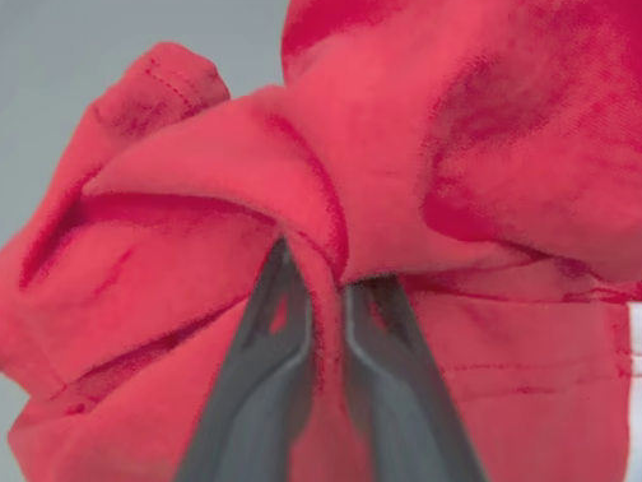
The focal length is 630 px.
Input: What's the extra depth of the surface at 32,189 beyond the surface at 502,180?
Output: 0.382 m.
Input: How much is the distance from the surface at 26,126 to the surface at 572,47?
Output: 0.491 m.
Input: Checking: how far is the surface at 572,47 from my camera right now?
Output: 0.092 m.
